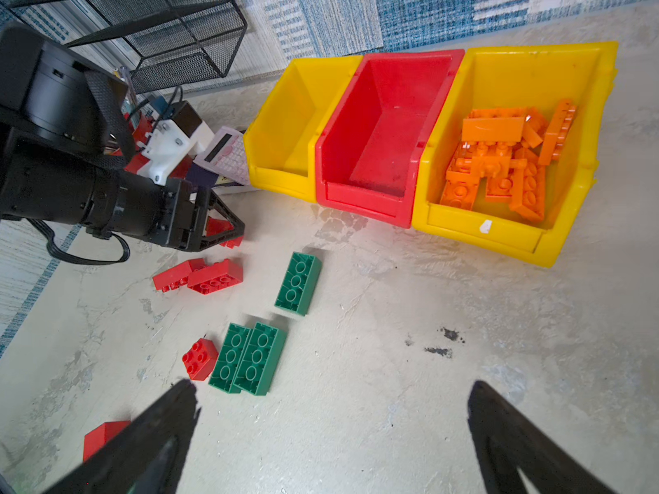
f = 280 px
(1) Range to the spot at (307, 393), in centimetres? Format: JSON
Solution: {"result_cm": 28.5}
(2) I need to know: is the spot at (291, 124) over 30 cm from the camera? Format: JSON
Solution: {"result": true}
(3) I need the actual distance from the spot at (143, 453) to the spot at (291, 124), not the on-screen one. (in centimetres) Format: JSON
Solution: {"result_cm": 41.8}
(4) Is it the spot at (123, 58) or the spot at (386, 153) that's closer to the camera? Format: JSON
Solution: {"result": "spot at (386, 153)"}
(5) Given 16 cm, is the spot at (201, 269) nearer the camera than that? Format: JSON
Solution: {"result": false}
